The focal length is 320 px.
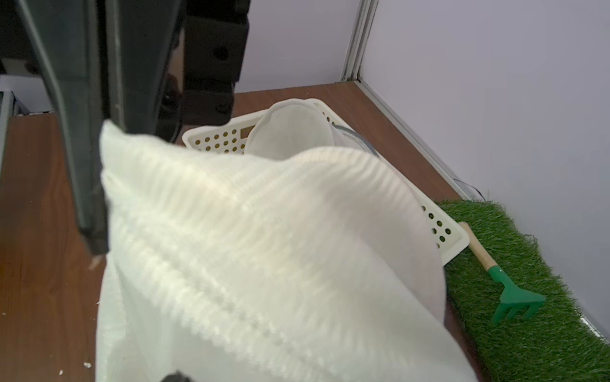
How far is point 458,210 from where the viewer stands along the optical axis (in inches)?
22.73

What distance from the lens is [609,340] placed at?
45.7 cm

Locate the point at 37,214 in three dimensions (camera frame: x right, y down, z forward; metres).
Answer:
(-0.377, 0.031, 0.436)

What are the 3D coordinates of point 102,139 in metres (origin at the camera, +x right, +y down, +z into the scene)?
(-0.052, -0.012, 0.080)

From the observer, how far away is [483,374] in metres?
0.396

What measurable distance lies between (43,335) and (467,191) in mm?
677

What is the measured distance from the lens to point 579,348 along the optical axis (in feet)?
1.382

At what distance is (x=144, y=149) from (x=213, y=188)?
21 millimetres

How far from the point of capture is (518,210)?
0.550 m

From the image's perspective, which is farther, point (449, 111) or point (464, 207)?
point (449, 111)

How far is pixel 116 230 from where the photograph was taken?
0.074m

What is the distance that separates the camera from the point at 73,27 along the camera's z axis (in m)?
0.089

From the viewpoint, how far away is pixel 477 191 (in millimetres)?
611

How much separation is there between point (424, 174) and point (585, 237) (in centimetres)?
26.7

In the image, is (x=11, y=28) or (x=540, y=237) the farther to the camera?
(x=540, y=237)

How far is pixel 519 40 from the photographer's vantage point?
0.508m

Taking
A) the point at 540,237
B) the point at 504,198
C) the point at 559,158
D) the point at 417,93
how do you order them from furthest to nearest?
the point at 417,93
the point at 504,198
the point at 540,237
the point at 559,158

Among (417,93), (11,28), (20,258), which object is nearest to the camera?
(11,28)

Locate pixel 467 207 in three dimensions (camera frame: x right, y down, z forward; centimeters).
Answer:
(28.7, 2.9, 58.4)

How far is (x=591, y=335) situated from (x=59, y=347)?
0.658 metres

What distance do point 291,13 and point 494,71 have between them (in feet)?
1.358

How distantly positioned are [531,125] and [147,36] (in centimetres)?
57.1

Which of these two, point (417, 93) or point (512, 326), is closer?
point (512, 326)
